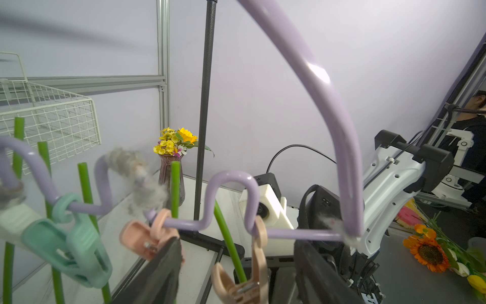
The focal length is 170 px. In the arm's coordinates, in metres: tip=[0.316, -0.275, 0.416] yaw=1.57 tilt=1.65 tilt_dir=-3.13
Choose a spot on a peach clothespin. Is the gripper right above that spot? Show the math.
Peach clothespin: pixel (142, 239)
Going straight down, the gripper lands at: (239, 246)
Error right in the picture ≈ -0.057 m
Error up in the picture ≈ 0.007 m
Picture right, in the arm's axes = (cos(yaw), sin(yaw)) = (cos(1.57), sin(1.57)) = (0.001, 1.000)
Picture up, in the arm's axes = (-sin(yaw), cos(yaw)) = (-1.000, 0.001)
Move = error right × picture right + error up × picture up = -0.057 × (0.001, 1.000) + 0.007 × (-1.000, 0.001) = (-0.007, -0.057) m
New position = tip + move = (0.316, -0.275) + (-0.007, -0.057) = (0.309, -0.332) m
Distance to move = √((-0.007)² + (-0.057)²) = 0.057 m
Lined up (within 0.02 m)? 0.057 ≥ 0.02, so no
